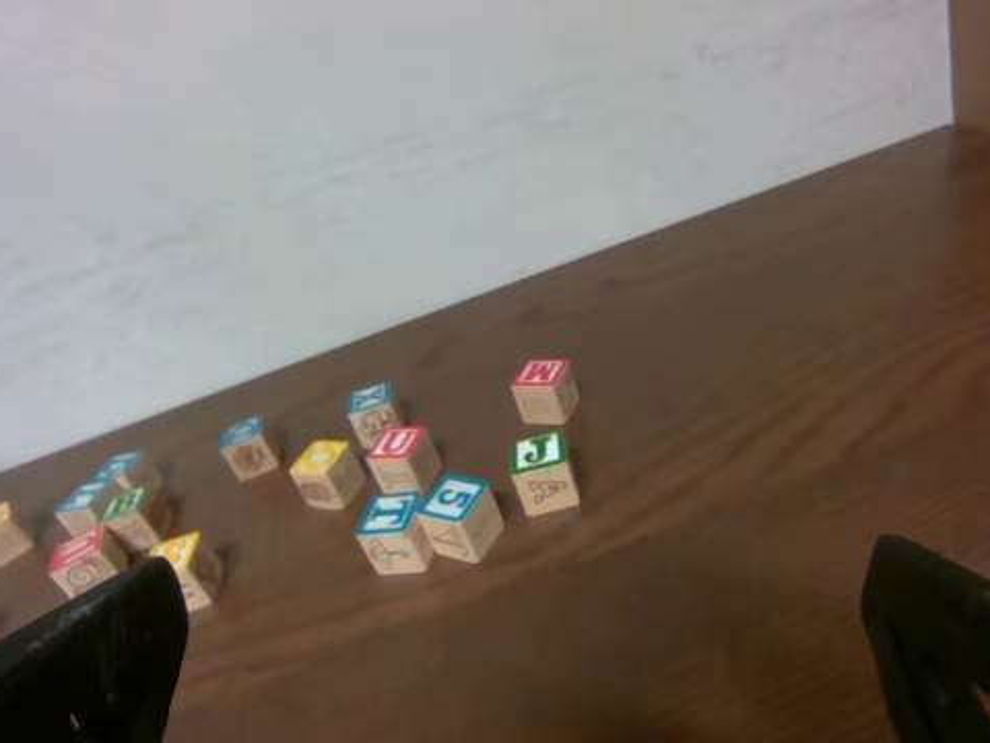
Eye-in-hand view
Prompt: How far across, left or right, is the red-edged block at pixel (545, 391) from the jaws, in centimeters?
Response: right 2.0 cm

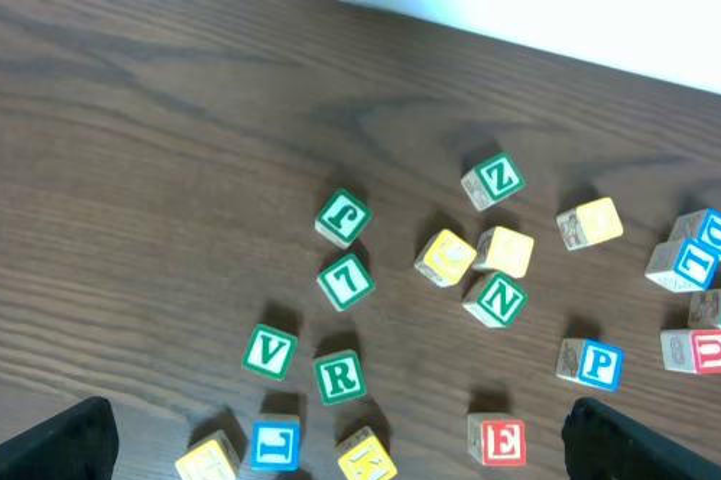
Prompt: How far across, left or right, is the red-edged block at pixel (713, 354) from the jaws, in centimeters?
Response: right 27.7 cm

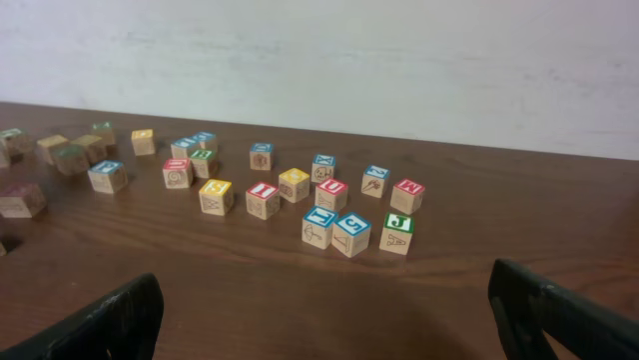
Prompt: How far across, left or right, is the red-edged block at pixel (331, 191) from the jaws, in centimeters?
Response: right 1.7 cm

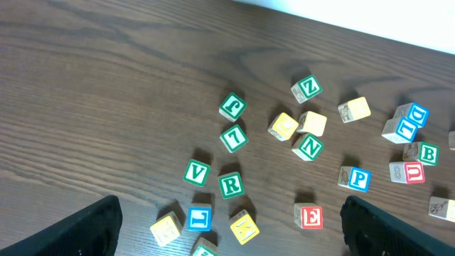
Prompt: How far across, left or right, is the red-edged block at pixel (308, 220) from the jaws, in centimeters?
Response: right 11.1 cm

